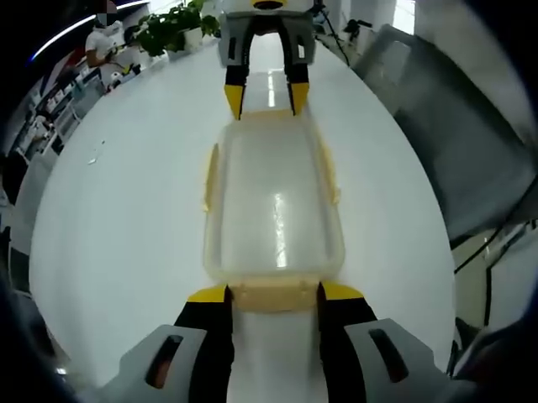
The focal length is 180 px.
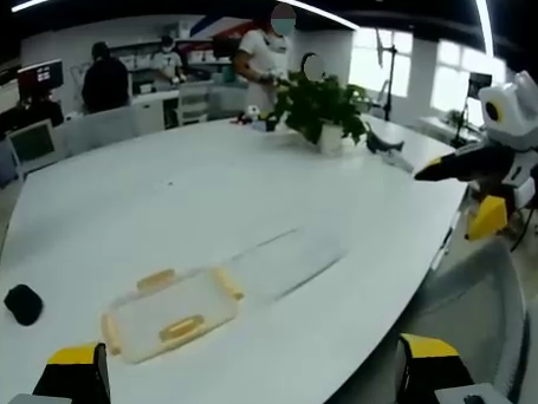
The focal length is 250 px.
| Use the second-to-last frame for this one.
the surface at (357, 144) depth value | 0.200 meters |
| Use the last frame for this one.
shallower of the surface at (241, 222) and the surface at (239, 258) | the surface at (239, 258) |
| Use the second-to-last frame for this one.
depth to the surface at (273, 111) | 0.220 meters |
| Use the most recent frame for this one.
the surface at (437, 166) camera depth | 0.258 meters |
